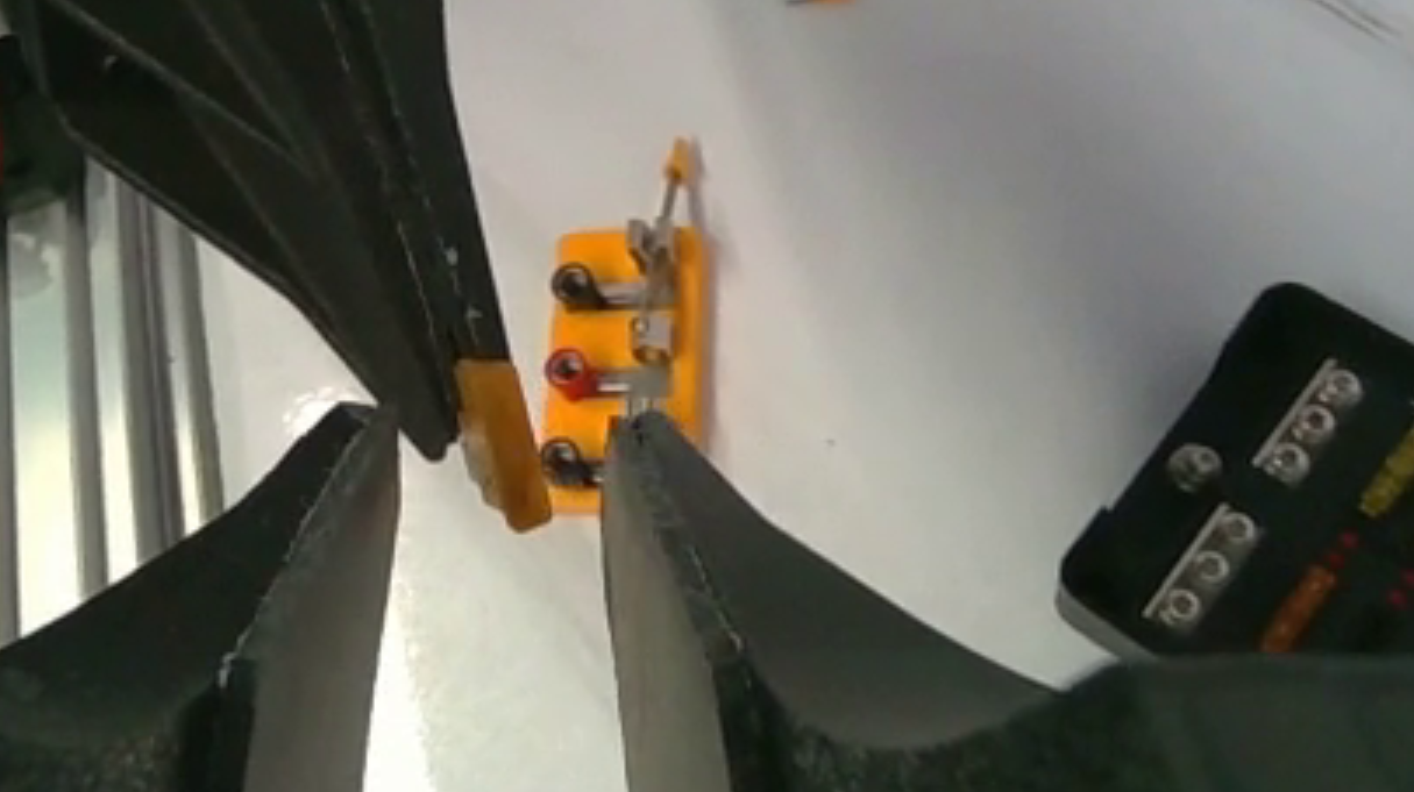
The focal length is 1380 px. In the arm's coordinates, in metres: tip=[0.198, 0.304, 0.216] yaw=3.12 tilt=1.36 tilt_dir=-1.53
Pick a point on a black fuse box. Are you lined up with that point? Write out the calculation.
Black fuse box: at (1345, 497)
Spot straight below the gripper: (525, 494)
Gap right in the image ≈ 0.132 m
Gap up in the image ≈ 0.034 m
Image right, in the arm's axes = (cos(yaw), sin(yaw)) = (cos(3.12), sin(3.12)) = (-1.000, 0.022)
Image up, in the arm's axes = (-sin(yaw), cos(yaw)) = (-0.022, -1.000)
Move = gap right × image right + gap up × image up = 0.132 × (-1.000, 0.022) + 0.034 × (-0.022, -1.000) = (-0.133, -0.031) m
Goal = tip + move = (0.198, 0.304) + (-0.133, -0.031) = (0.065, 0.273) m
Length of the move = √((-0.133)² + (-0.031)²) = 0.137 m
Lined up (within 0.02 m)? 0.137 ≥ 0.02, so no
